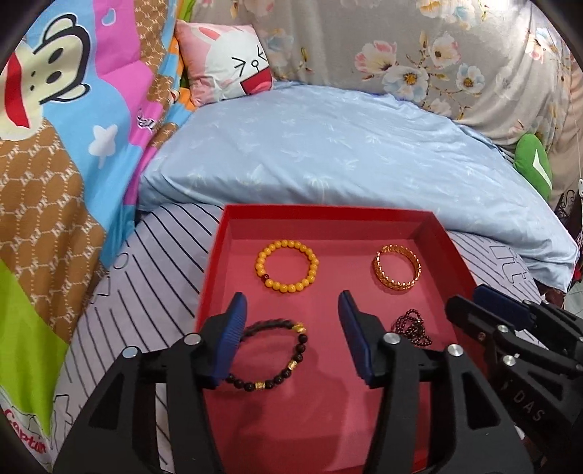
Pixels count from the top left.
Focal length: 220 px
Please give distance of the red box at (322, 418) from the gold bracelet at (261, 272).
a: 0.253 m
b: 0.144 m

b

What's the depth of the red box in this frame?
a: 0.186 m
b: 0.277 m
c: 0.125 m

c

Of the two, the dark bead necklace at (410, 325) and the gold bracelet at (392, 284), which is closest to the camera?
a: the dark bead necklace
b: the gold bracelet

a

